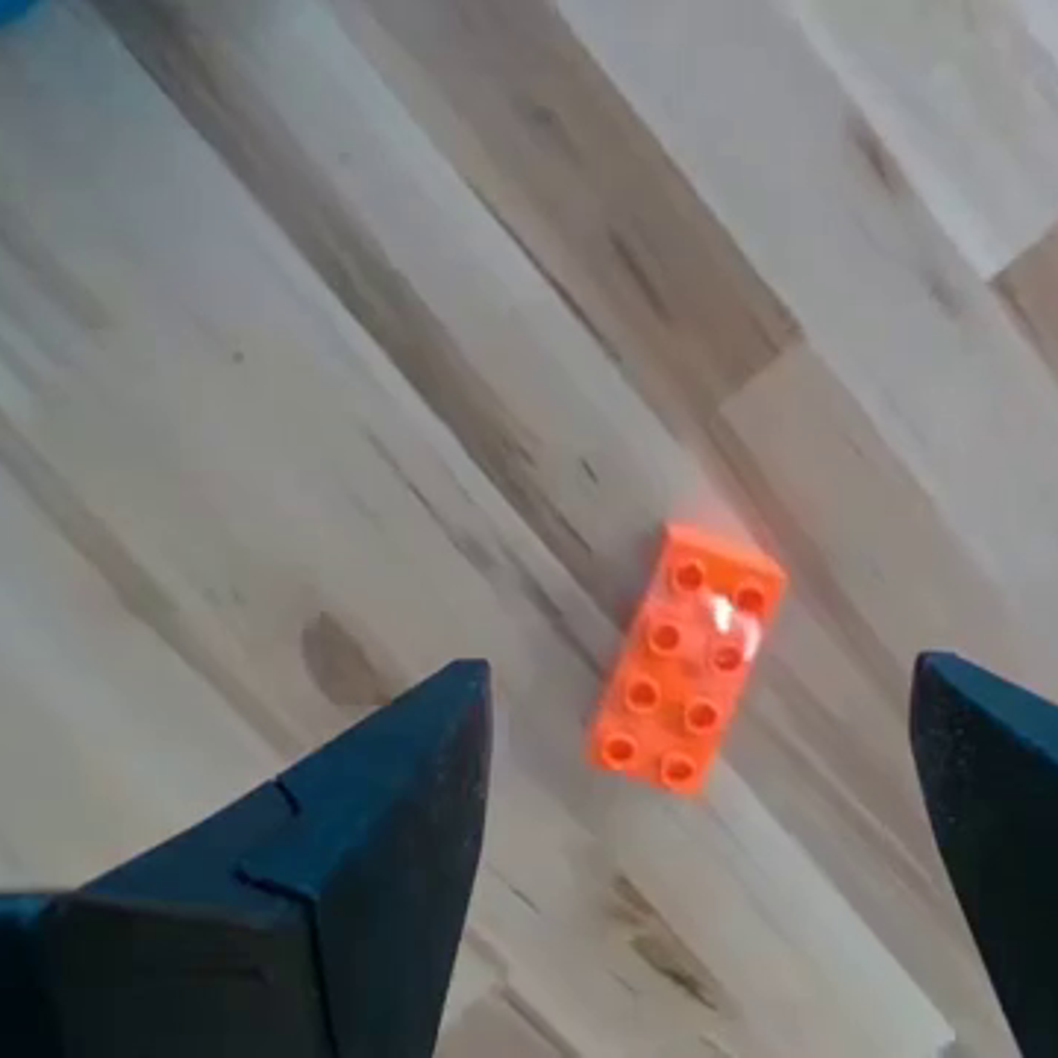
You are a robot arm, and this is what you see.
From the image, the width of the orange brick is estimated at 3.2 cm.
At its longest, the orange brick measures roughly 6.6 cm.
